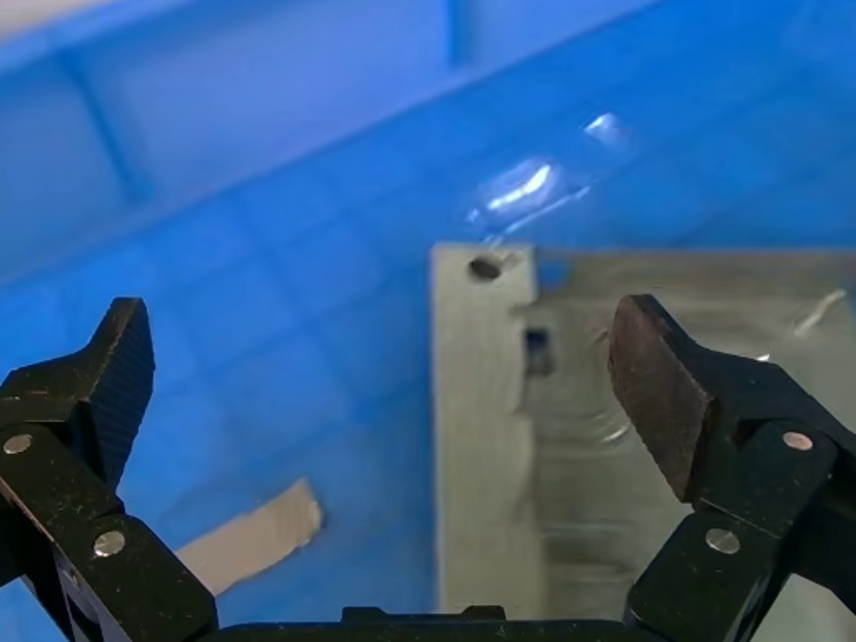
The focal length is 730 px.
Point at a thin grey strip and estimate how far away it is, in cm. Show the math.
Position in the image: (246, 536)
Edges: (240, 514), (271, 568)
Apparent size = √((271 − 240)² + (568 − 514)²) = 62 px
Physical size ≈ 1.8 cm
Depth = focal length × physical size / apparent size = 730 × 1.8 / 62 = 21.2 cm
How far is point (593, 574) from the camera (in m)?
0.191
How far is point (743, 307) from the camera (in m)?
0.237
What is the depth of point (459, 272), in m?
0.248
